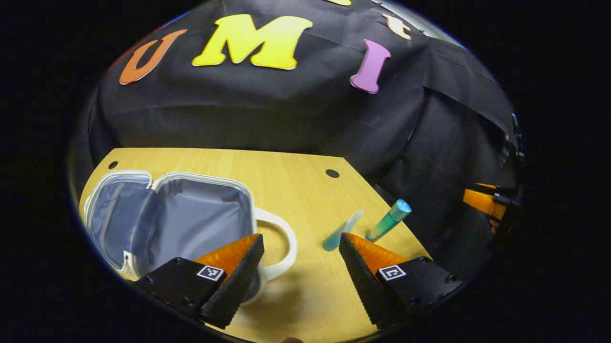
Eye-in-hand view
1. distance from camera to the surface at (297, 73)?
0.366 m
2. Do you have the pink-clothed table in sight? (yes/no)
no
3. Range to the wooden table seen at (296, 181)? (Use 'N/A' if it's out of view.)
0.427 m
